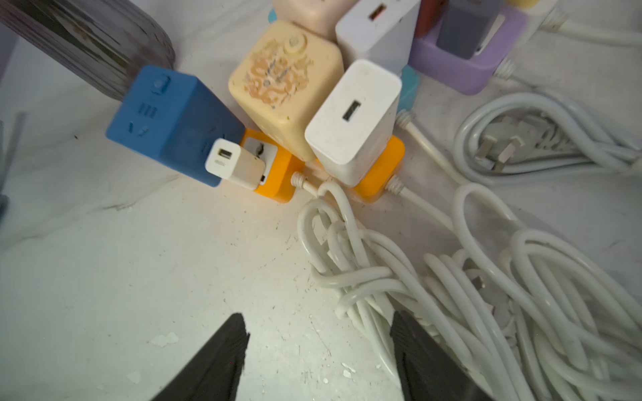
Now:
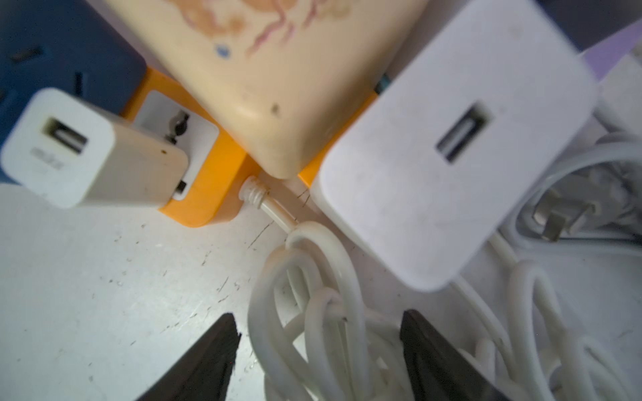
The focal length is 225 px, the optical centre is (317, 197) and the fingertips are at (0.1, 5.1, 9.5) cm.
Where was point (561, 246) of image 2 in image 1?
[521, 178]
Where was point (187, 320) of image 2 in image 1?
[270, 262]
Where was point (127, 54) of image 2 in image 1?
[239, 124]
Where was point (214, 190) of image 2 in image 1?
[277, 177]
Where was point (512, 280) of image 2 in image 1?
[454, 194]
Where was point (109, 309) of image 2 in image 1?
[231, 259]
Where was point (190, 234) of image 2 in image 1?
[268, 212]
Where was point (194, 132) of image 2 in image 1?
[266, 151]
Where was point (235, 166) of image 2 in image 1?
[286, 163]
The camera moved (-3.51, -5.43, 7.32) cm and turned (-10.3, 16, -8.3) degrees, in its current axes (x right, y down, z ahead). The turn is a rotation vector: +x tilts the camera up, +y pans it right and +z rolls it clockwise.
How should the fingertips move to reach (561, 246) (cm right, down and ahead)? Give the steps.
Same point in image 1: (521, 178)
Lens distortion: small
With the camera's turn undone = (521, 178) rotated by (10.3, -16, 8.3) degrees = (433, 165)
Disparity in x = 433 − 561 = -128 px
Pixels from centre = 433 − 317 = 116 px
Depth = (focal length × move right − pixels from centre × move ahead) / disparity = (225 × (-3.51) − 116 × 7.32) / (-128) = (-789.75 − 849.12) / (-128) = -1638.87 / (-128) = 12.8 cm
Right of the camera ≈ 14.0 cm
Down from the camera ≈ 2.6 cm
From the fingertips = (right, down, depth) − fingertips = (14.0, 2.6, 12.8) − (0.1, 5.1, 9.5) = (13.9, -2.5, 3.3) cm
Between the fingers? no
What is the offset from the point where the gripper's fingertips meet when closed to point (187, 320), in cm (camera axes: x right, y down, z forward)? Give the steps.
Same point in image 1: (270, 262)
Lens distortion: small
With the camera's turn undone = (270, 262) rotated by (10.3, -16, 8.3) degrees = (194, 212)
Disparity in y = 212 − 320 = -108 px
Pixels from centre = 212 − 197 = 15 px
Depth = (focal length × move down − pixels from centre × move ahead) / disparity = (225 × (-5.43) − 15 × 7.32) / (-108) = (-1221.75 − 109.8) / (-108) = -1331.55 / (-108) = 12.3 cm
Right of the camera ≈ -7.1 cm
Down from the camera ≈ 6.3 cm
From the fingertips = (right, down, depth) − fingertips = (-7.1, 6.3, 12.3) − (0.1, 5.1, 9.5) = (-7.2, 1.2, 2.8) cm
Between the fingers? no
